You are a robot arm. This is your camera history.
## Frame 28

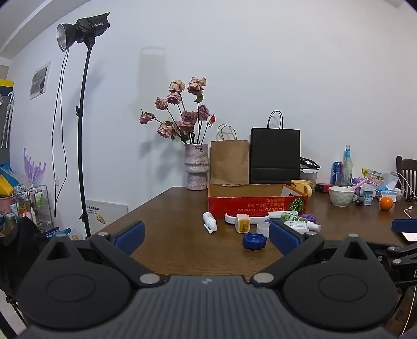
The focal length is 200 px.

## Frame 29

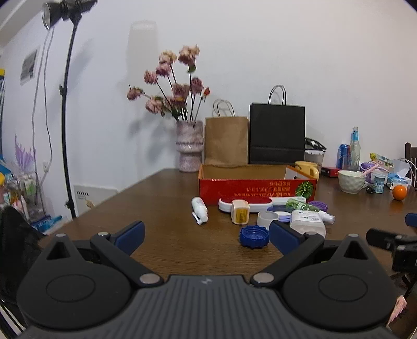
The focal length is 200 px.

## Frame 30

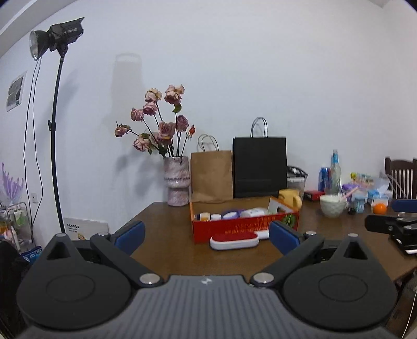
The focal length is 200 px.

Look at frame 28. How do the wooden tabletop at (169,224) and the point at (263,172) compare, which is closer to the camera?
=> the wooden tabletop at (169,224)
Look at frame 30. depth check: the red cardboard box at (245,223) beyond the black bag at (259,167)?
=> no
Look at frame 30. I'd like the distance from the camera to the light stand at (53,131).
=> around 27.6 inches
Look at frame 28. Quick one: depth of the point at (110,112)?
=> around 45.6 inches
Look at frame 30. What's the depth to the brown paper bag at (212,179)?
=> around 37.3 inches
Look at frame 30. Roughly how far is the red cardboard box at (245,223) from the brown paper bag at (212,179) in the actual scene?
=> around 17.6 inches
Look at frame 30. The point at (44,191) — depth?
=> around 43.7 inches
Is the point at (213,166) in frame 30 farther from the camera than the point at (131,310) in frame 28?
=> yes
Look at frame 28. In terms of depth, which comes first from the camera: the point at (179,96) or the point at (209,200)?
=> the point at (209,200)
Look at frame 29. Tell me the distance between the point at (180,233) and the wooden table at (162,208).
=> around 5.4 inches
